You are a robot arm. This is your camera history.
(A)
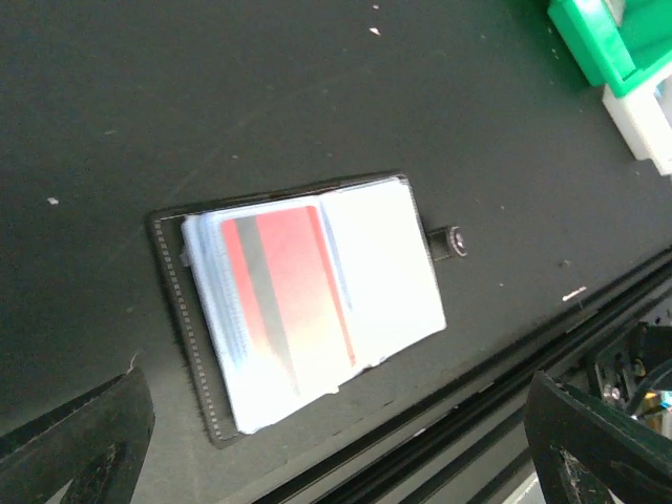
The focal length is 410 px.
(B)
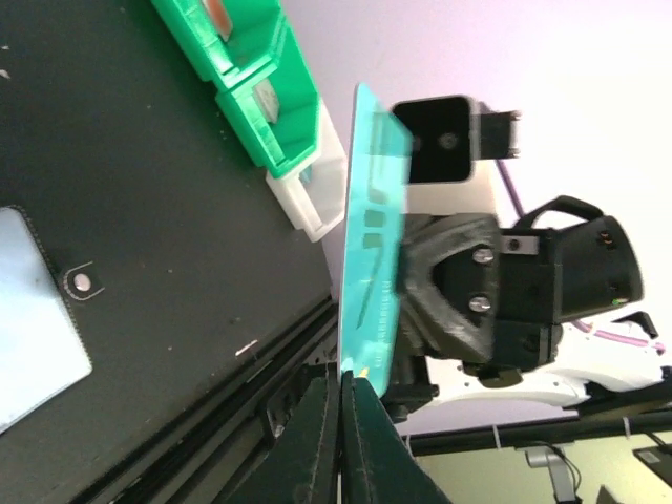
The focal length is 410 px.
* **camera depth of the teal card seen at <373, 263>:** 11.3cm
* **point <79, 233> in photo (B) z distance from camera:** 24.9cm
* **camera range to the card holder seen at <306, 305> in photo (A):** 19.5cm
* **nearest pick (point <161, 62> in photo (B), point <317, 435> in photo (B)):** Point <317, 435> in photo (B)
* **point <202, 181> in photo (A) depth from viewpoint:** 18.6cm
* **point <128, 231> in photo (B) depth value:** 28.8cm
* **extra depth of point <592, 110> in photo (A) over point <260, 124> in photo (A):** 22.2cm
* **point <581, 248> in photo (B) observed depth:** 23.7cm
